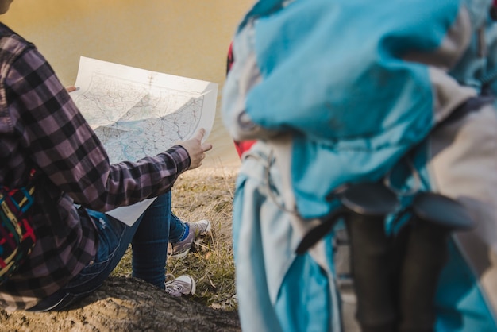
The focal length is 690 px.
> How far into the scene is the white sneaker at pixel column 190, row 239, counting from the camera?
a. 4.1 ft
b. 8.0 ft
b.
